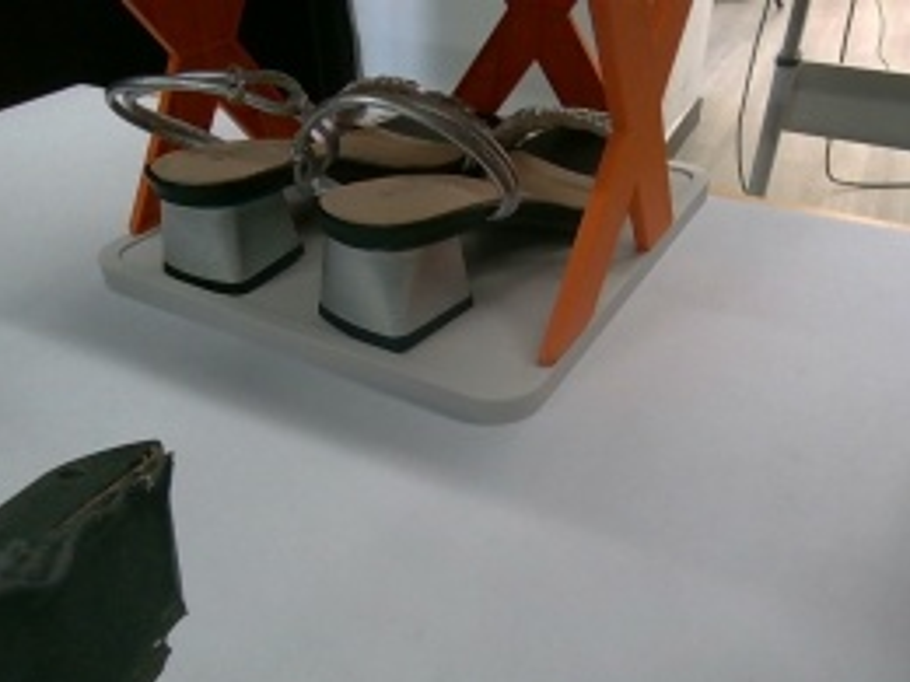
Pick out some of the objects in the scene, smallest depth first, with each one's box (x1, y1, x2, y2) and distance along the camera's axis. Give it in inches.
- silver heeled sandal: [294, 80, 518, 353]; 11.4 in
- silver heeled sandal: [105, 70, 312, 294]; 12.9 in

